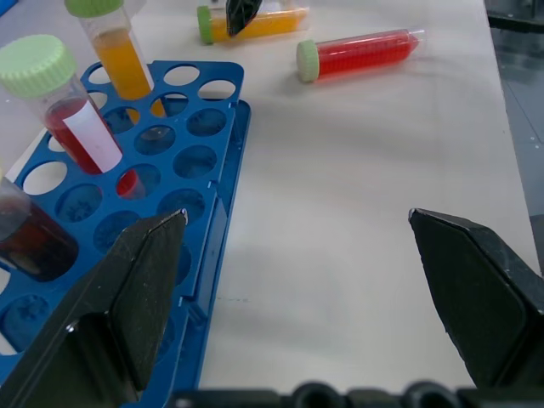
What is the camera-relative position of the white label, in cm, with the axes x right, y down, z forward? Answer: (-9.9, -4.4, 18.2)
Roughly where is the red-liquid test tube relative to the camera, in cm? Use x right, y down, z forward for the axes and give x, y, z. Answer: (6.8, -13.2, 29.6)
